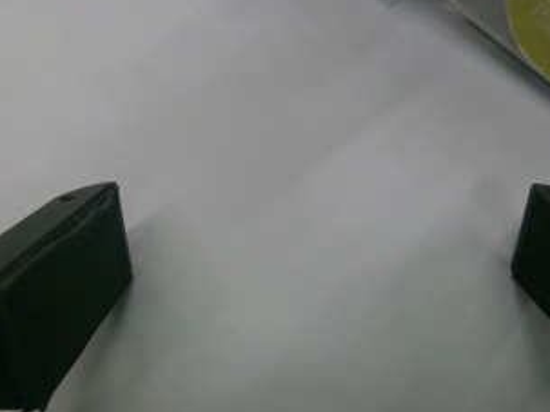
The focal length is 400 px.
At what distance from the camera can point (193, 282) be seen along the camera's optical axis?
0.097 m

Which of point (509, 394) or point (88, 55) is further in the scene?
point (88, 55)

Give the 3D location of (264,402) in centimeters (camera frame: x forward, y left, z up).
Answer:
(8.6, 0.2, -4.3)

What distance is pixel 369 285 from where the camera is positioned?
0.094m

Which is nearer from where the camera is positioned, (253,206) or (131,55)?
(253,206)

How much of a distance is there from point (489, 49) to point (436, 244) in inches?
2.72

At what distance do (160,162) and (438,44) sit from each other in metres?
0.093

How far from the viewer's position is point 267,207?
0.339 ft

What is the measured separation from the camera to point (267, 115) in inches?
4.49

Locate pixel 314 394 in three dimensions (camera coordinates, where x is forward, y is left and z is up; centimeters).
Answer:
(8.6, -0.9, -4.1)

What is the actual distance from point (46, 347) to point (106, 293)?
0.66 inches

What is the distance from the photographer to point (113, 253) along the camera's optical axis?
81mm

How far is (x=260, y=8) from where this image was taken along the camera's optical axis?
130 millimetres

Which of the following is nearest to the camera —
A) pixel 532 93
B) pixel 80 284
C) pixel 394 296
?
pixel 80 284

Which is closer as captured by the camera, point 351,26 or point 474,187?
point 474,187

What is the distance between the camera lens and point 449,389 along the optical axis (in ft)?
0.278

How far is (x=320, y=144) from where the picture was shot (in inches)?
4.32

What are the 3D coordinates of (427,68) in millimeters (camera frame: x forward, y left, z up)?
(118, -47, 43)

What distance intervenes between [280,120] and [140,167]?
4.1cm

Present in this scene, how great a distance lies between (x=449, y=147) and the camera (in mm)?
108

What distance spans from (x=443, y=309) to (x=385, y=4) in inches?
3.91

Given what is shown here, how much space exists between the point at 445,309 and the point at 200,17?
11.4cm

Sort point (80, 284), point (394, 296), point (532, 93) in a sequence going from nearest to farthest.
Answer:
1. point (80, 284)
2. point (394, 296)
3. point (532, 93)
